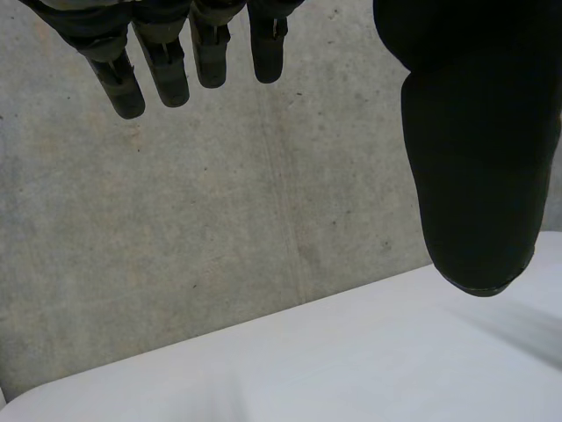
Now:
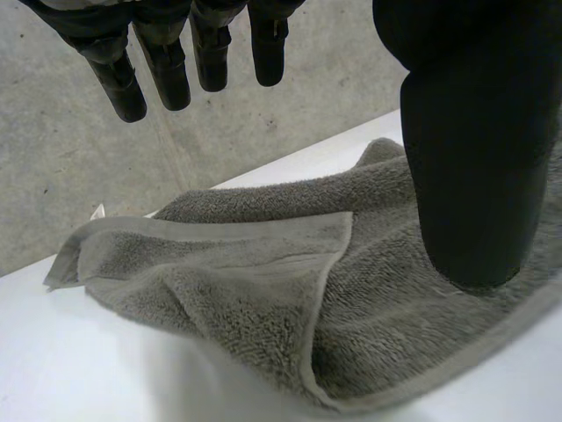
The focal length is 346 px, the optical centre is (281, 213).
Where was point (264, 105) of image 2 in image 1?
[382, 228]
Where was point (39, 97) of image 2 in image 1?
[206, 213]
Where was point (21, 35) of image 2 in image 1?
[205, 169]
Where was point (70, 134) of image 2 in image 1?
[221, 243]
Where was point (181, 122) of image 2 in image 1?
[308, 238]
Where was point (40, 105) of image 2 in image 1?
[205, 220]
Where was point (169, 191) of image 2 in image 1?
[287, 296]
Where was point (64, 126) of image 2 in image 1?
[218, 236]
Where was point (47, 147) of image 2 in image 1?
[203, 252]
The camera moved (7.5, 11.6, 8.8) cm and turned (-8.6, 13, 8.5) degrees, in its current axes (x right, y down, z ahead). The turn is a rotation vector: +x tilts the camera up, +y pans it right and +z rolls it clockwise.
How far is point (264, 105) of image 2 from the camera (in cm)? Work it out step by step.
Match in image 1: (382, 228)
Lens distortion: small
Corrected for the turn = (382, 228) rotated by (8.6, -13, -8.5) degrees = (299, 167)
Shift in y = 167 - 105 = 62 px
Pixels from centre = 167 - 213 = -46 px
Depth = (focal length × move down - pixels from centre × move ahead) / shift = (346 × 11.6 - (-46) × 8.8) / 62 = (4013.6 - (-404.8)) / 62 = 4418.4 / 62 = 71.3 cm
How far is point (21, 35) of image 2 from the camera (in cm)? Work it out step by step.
Match in image 1: (205, 169)
Lens distortion: small
Corrected for the turn = (205, 169) rotated by (8.6, -13, -8.5) degrees = (102, 128)
Shift in y = 128 - 35 = 93 px
Pixels from centre = 128 - 213 = -85 px
Depth = (focal length × move down - pixels from centre × move ahead) / shift = (346 × 11.6 - (-85) × 8.8) / 93 = (4013.6 - (-748)) / 93 = 4761.6 / 93 = 51.2 cm
